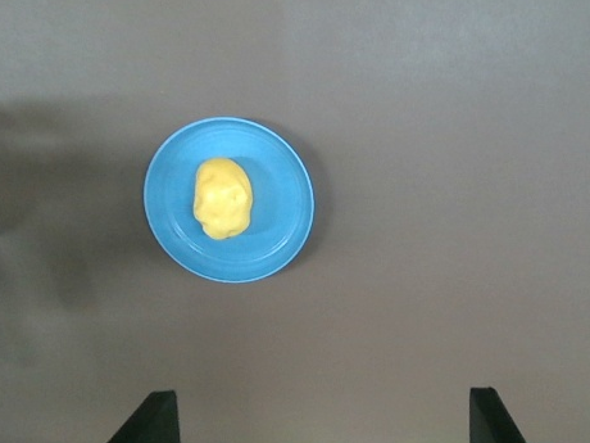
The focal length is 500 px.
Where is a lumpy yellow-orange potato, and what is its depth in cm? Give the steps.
Pixel: (223, 198)
Edge pixels: (223, 158), (223, 238)
Span in pixels = 238 - 158 = 80 px
Physical span: about 9.0 cm
Distance from the camera = focal length * physical span / span in pixels = 500 * 9.0 / 80 = 56.2 cm
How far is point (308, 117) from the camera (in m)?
0.58
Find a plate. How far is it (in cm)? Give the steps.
Pixel: (246, 258)
Edge pixels: (144, 199), (313, 199)
Span in pixels = 313 - 144 = 169 px
Physical span: about 19.9 cm
Distance from the camera = focal length * physical span / span in pixels = 500 * 19.9 / 169 = 58.9 cm
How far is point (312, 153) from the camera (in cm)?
59.3
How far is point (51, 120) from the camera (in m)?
0.58
